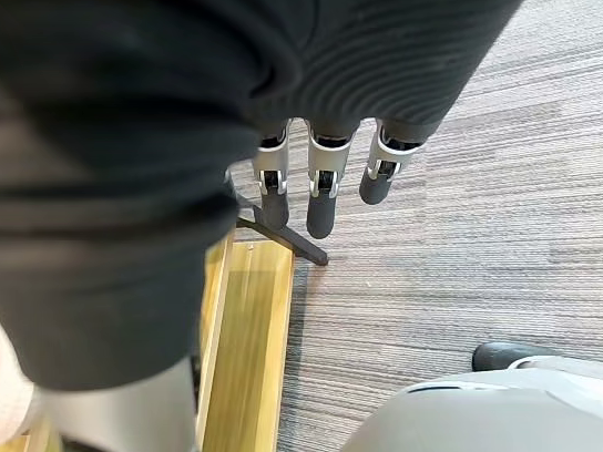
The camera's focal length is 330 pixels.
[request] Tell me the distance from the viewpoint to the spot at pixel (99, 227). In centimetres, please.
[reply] 4.4 cm
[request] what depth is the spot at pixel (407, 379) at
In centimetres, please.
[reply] 53.1 cm
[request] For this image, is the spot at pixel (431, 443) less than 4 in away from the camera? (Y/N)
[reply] N
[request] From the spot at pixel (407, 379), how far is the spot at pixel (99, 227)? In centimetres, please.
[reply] 57.8 cm
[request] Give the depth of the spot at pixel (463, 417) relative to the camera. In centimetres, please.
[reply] 15.7 cm
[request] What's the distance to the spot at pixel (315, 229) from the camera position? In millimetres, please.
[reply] 175 mm
